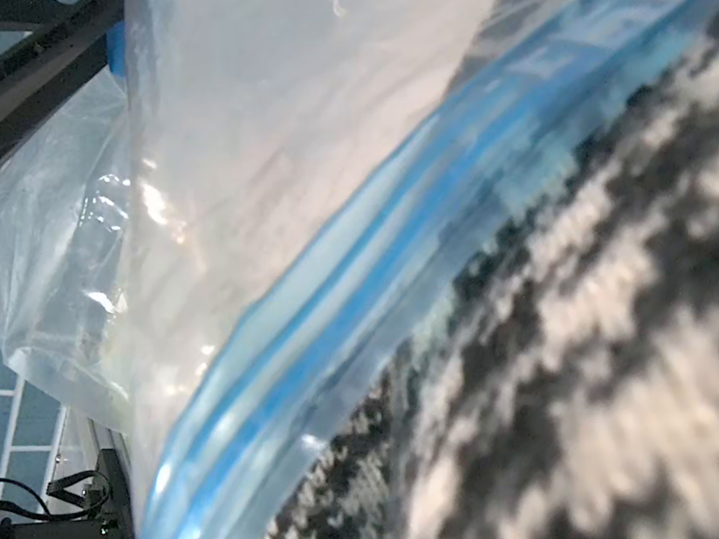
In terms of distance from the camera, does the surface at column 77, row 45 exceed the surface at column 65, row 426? No
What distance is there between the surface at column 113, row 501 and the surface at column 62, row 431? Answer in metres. That's roughly 0.249 m.
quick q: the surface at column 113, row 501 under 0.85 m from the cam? Yes
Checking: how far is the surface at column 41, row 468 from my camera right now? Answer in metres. I'd say 0.699 m.
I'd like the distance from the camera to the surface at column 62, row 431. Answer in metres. Close to 0.673 m.
